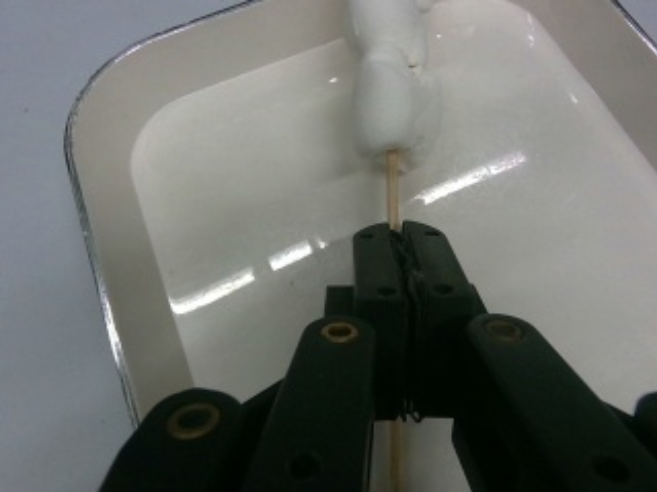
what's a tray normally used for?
a tray is normally used for holding or carrying things like food or small items.
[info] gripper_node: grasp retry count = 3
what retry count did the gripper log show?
the log showed a grasp retry count of 3.
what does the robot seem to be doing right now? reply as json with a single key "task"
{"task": "holding a thin stick that has soft-looking white lumps on its far end"}
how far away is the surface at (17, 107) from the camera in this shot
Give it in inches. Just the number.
5.7
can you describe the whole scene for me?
a black gripper with brass-colored rings at its joints is pinching a thin wooden stick. there are rounded white lumps at the far end of the stick, over a shiny off-white tray with a dark, metallic-looking rim. the tray sits on a plain pale bluish-grey surface, and bright streaks of light reflect off its bottom.
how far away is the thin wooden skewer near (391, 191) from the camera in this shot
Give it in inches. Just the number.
4.0
